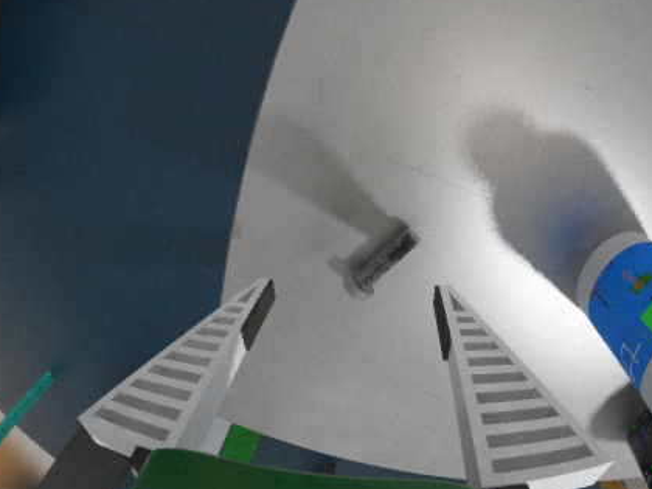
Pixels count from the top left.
Estimate the distance between the camera and the bolt located at 365,280.
Answer:
15.8 cm
I'd like the distance from the camera to the spot at 424,311.
Answer:
17.1 cm
distance from camera to the spot at 419,138?
Answer:
13.8 cm
depth from camera for the spot at 213,225
Answer:
96.2 cm
